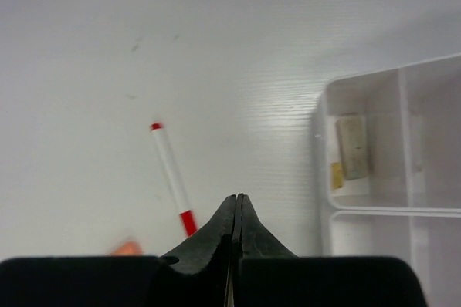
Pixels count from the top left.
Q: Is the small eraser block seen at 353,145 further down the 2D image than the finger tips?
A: No.
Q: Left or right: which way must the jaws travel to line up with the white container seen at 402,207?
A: Right, no doubt.
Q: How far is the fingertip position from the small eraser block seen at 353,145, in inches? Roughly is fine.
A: 6 inches.
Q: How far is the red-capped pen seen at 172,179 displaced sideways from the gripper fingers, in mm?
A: Maybe 70 millimetres left.
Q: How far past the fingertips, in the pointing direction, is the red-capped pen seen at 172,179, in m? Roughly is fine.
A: The red-capped pen seen at 172,179: 0.10 metres.
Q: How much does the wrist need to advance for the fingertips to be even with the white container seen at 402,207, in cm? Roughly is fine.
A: 2 centimetres in the pointing direction.
